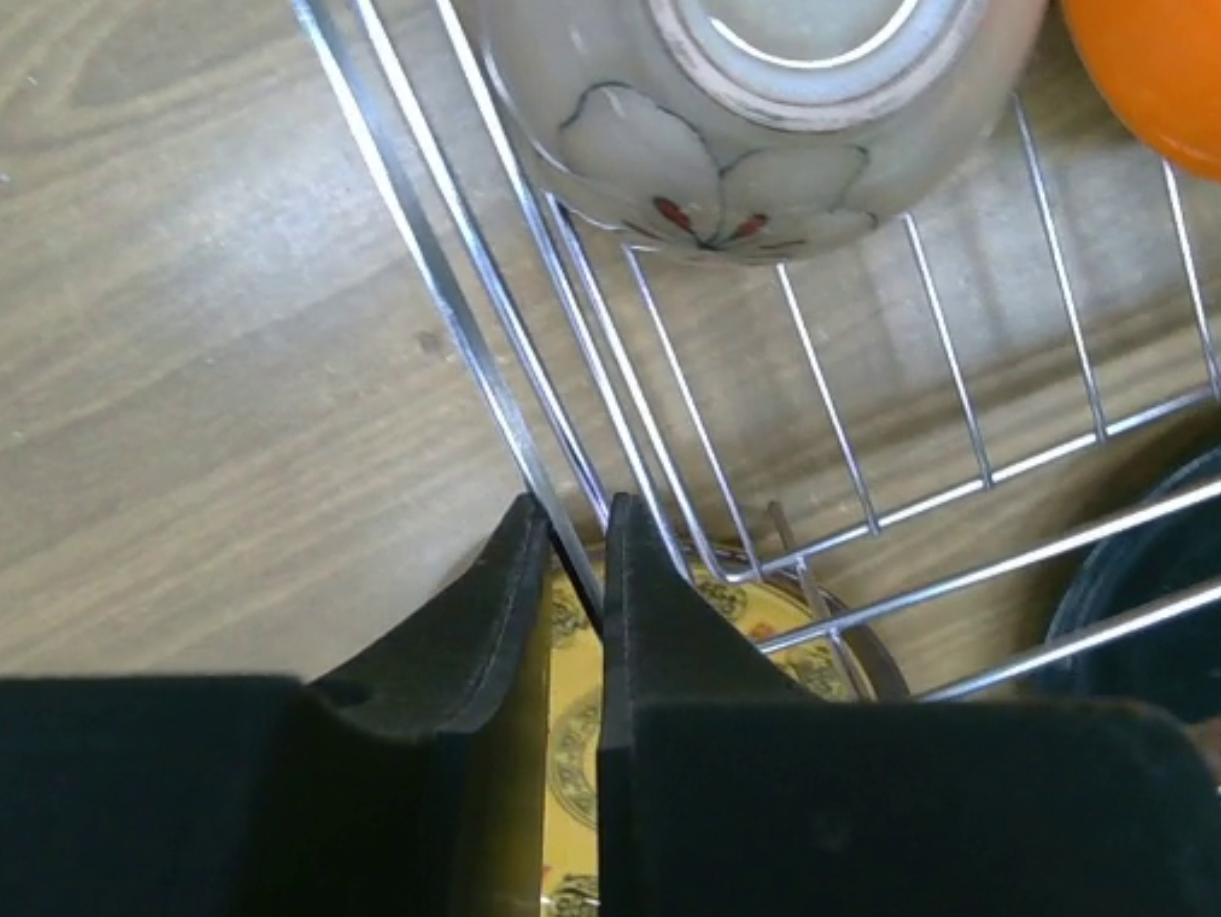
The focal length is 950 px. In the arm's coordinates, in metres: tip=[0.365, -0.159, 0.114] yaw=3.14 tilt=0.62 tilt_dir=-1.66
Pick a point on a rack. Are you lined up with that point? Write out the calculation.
Rack: pixel (606, 295)
Where the gripper would land if lowered vertically: (580, 375)
Gap right in the image ≈ 0.007 m
Gap up in the image ≈ 0.020 m
Image right, in the arm's axes = (cos(yaw), sin(yaw)) = (cos(3.14), sin(3.14)) = (-1.000, 0.002)
Image up, in the arm's axes = (-sin(yaw), cos(yaw)) = (-0.002, -1.000)
Move = gap right · image right + gap up · image up = 0.007 · (-1.000, 0.002) + 0.020 · (-0.002, -1.000) = (-0.007, -0.020) m
Goal = tip + move = (0.365, -0.159) + (-0.007, -0.020) = (0.358, -0.179) m
Distance to move = √((-0.007)² + (-0.020)²) = 0.021 m
Lined up (within 0.02 m)? 0.021 ≥ 0.02, so no
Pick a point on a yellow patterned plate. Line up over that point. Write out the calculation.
Yellow patterned plate: pixel (761, 609)
Where the gripper would land if lowered vertically: (580, 375)
Gap right in the image ≈ 0.047 m
Gap up in the image ≈ -0.065 m
Image right, in the arm's axes = (cos(yaw), sin(yaw)) = (cos(3.14), sin(3.14)) = (-1.000, 0.002)
Image up, in the arm's axes = (-sin(yaw), cos(yaw)) = (-0.002, -1.000)
Move = gap right · image right + gap up · image up = 0.047 · (-1.000, 0.002) + (-0.065) · (-0.002, -1.000) = (-0.047, 0.065) m
Goal = tip + move = (0.365, -0.159) + (-0.047, 0.065) = (0.318, -0.094) m
Distance to move = √((-0.047)² + 0.065²) = 0.080 m
Lined up to begin with (within 0.02 m)? 0.080 ≥ 0.02, so no
